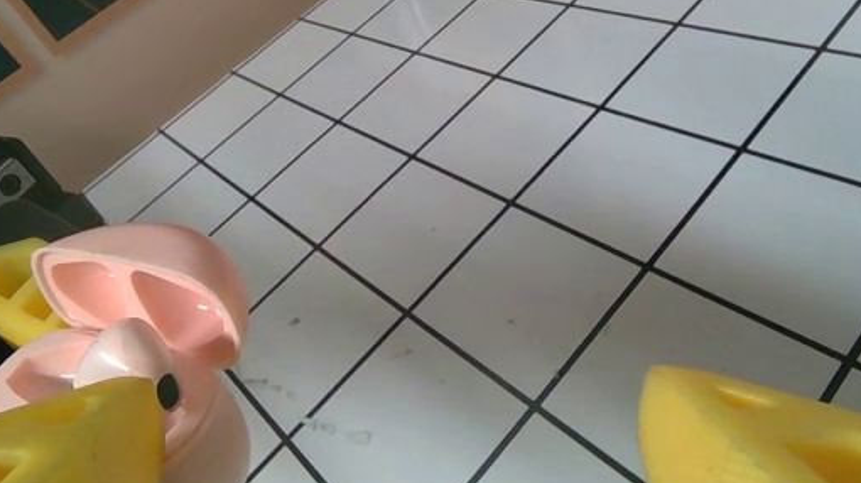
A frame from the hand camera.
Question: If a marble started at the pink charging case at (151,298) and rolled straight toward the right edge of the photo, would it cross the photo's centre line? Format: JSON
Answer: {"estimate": "yes"}

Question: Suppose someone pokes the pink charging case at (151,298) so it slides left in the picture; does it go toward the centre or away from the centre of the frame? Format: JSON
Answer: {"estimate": "away from the centre"}

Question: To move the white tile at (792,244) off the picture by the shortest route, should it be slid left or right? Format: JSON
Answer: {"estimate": "right"}

